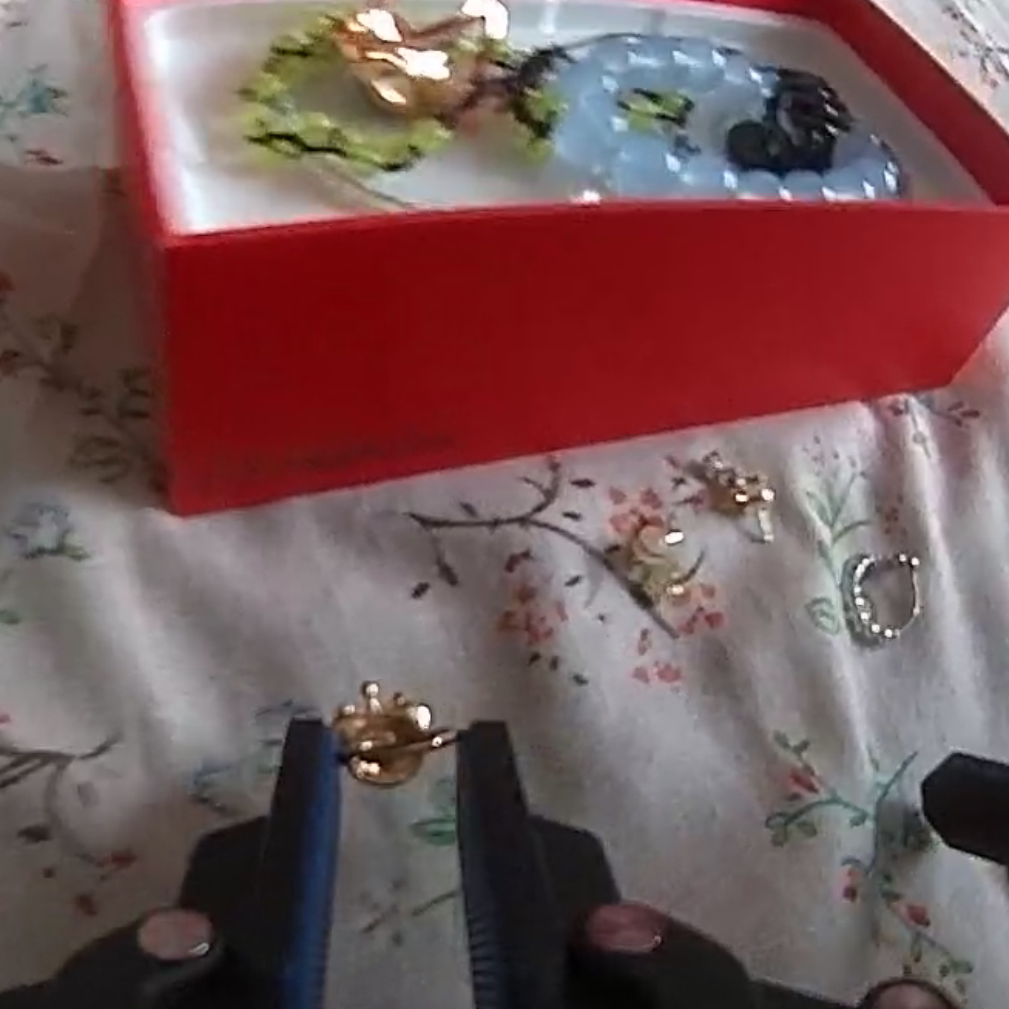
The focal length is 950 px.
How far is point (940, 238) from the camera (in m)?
0.144
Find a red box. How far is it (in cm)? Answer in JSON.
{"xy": [340, 349], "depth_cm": 12.7}
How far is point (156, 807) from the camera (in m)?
0.125
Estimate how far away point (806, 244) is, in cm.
13.6
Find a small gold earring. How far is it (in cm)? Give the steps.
Position in the image: (383, 732)
Edge pixels: (348, 703), (420, 767)
Size in the image = sqrt((420 - 348)**2 + (767 - 703)**2) = 96 px
True size ~ 1.4 cm
Distance from the camera = focal length * true size / size in the image = 950 * 1.4 / 96 = 13.9 cm
